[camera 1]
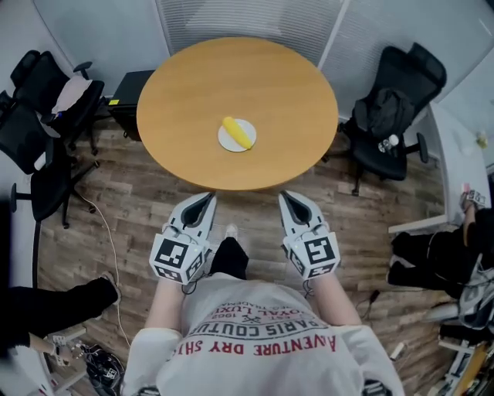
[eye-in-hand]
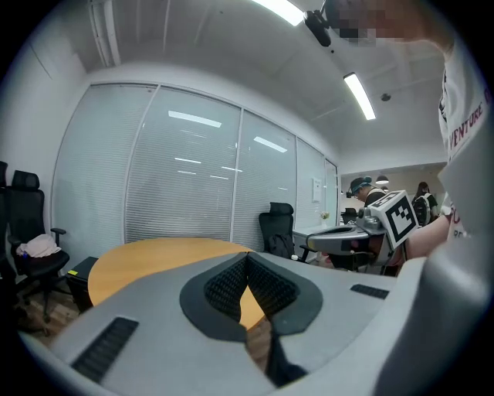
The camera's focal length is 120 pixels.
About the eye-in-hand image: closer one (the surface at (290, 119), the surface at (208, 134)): the surface at (208, 134)
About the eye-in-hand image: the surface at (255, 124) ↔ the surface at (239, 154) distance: 0.55m
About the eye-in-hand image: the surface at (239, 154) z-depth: 1.28m
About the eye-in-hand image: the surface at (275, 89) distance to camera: 1.68m
